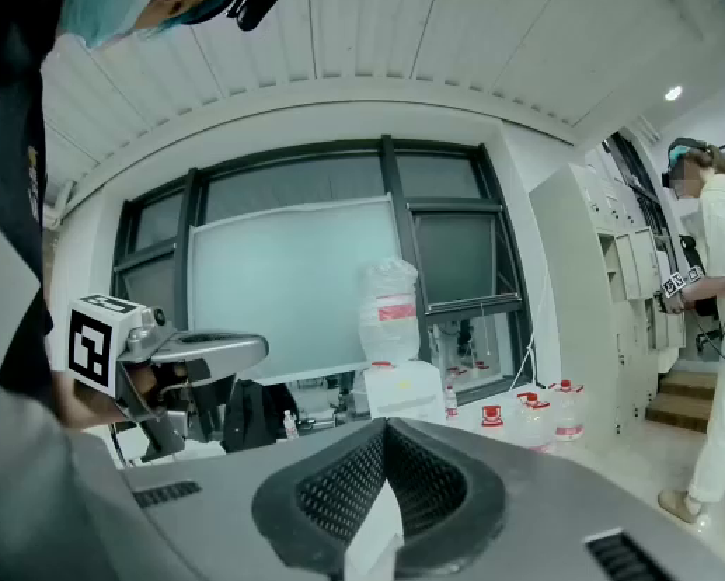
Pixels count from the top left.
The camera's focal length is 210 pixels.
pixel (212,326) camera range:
5.0 ft
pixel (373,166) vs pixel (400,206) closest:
pixel (400,206)
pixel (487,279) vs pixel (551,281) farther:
pixel (487,279)
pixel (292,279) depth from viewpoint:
5.3 ft
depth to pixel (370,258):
5.4 ft
